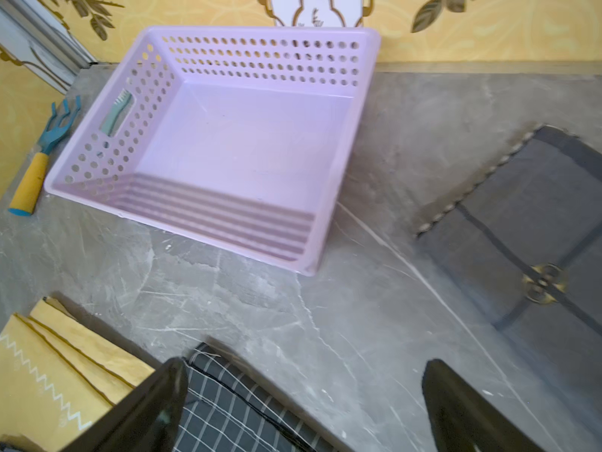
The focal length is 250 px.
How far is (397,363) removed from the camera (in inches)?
9.44

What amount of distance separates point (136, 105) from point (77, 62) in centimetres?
32.5

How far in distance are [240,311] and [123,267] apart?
17.9 cm

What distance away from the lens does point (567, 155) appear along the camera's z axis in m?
0.26

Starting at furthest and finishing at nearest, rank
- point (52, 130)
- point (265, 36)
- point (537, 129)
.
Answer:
1. point (52, 130)
2. point (265, 36)
3. point (537, 129)

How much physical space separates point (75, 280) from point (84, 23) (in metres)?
0.43

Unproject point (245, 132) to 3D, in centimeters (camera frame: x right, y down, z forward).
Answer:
(-8.0, -12.6, 36.8)

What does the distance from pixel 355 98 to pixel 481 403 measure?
249 millimetres

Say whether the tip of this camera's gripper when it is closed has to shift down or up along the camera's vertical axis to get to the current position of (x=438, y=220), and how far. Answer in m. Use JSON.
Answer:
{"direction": "up", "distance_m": 0.056}

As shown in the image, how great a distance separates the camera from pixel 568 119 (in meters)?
0.29

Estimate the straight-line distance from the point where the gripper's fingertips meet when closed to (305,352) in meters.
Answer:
0.18

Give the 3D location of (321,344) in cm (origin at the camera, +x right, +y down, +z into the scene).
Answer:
(2.1, 11.2, 25.7)

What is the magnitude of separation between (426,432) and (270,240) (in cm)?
22.4

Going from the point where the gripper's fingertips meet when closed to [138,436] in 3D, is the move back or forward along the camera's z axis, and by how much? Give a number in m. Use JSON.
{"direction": "back", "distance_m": 0.021}

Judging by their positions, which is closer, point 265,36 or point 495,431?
point 495,431

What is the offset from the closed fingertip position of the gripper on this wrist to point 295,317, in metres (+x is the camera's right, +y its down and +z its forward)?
(-0.004, 0.040, 0.176)

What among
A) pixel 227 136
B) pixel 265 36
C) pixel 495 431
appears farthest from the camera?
pixel 227 136

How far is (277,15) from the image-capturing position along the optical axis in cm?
36.2

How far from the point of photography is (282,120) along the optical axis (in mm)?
362

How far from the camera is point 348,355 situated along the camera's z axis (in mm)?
249

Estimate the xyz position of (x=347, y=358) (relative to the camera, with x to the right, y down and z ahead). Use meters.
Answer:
(0.046, 0.121, 0.249)

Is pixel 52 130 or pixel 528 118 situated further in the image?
pixel 52 130

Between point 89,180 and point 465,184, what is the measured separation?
46.7 centimetres

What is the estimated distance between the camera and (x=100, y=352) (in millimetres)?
284

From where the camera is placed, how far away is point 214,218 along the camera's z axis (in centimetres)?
32.9

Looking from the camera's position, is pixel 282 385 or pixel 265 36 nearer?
pixel 282 385

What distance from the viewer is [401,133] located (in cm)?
32.1
